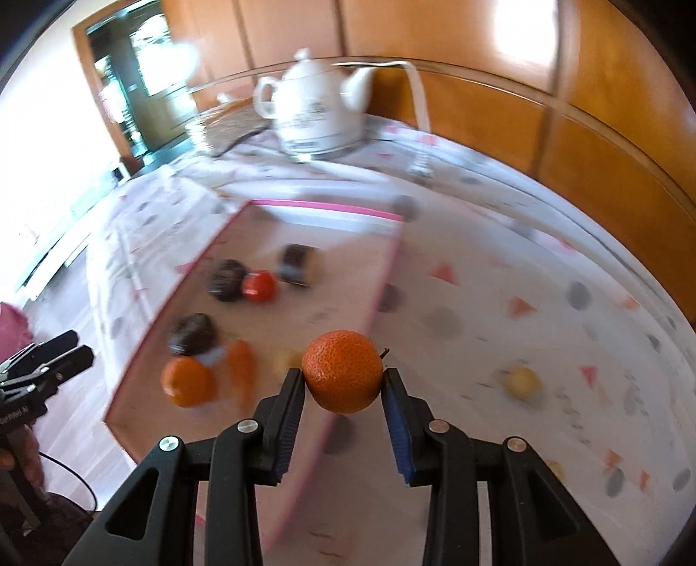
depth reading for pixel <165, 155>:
635 millimetres
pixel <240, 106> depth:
465 millimetres
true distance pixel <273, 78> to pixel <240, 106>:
180 millimetres
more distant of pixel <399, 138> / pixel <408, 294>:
pixel <399, 138>
